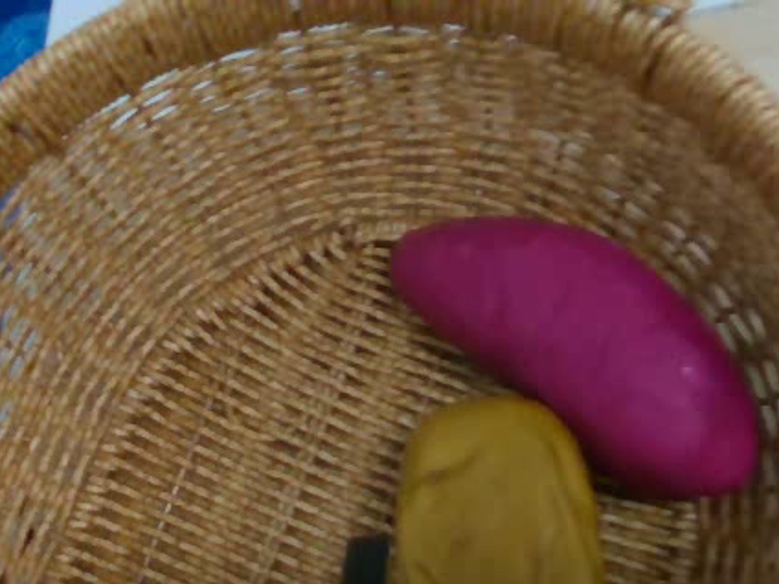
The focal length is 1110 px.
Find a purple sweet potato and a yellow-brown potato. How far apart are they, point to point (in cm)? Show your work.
Purple sweet potato: pixel (579, 349), depth ≈ 26.3 cm
Yellow-brown potato: pixel (496, 550), depth ≈ 24.4 cm
Difference in the image plane ≈ 5.0 cm
Depth difference = 26.3 − 24.4 = 1.9 cm
Distance = √(difference in the image plane² + depth difference²) = √(5.0² + 1.9²) = 5.3 cm
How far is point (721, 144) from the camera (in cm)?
26.0
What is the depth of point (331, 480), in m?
0.317
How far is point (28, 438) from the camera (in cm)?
32.6
